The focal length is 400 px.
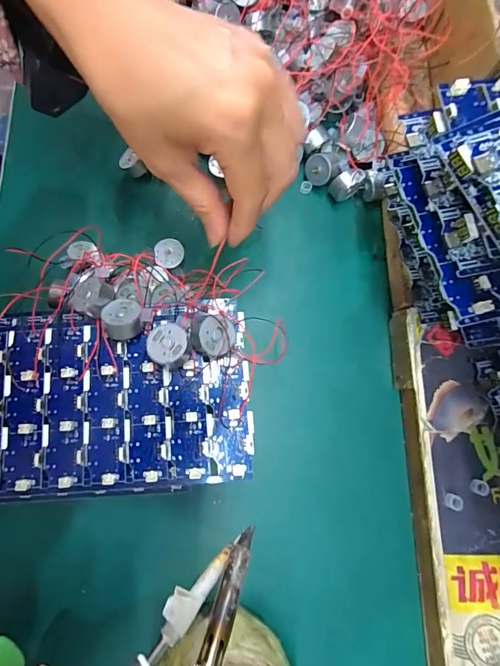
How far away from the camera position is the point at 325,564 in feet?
0.922

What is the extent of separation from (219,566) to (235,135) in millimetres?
178

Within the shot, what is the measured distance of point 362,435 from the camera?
11.60 inches

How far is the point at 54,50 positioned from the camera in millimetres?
188

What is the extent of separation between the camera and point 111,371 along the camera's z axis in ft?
0.755

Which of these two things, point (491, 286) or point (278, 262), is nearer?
point (491, 286)

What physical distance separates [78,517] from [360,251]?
27.7cm

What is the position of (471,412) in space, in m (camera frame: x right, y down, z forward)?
(0.138, 0.048, 0.279)

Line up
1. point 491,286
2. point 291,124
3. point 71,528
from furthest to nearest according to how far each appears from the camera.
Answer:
point 71,528, point 491,286, point 291,124

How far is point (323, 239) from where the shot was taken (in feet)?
1.023

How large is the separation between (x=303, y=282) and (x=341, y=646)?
232mm

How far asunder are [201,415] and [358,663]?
17.9cm

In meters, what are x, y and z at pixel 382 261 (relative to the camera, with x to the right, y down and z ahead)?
(0.098, -0.057, 0.313)

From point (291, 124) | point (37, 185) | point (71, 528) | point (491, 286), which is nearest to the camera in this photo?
point (291, 124)

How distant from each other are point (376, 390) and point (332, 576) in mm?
124

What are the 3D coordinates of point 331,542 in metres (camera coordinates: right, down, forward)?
(0.051, 0.136, 0.285)

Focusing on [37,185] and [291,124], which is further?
[37,185]

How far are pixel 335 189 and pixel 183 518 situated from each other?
0.259 meters

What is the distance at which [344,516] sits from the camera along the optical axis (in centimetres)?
28.9

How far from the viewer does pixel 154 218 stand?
0.299 m

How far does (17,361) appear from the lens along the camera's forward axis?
0.228 meters

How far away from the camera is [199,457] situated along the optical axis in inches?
9.08

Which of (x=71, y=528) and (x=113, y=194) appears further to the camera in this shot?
(x=113, y=194)
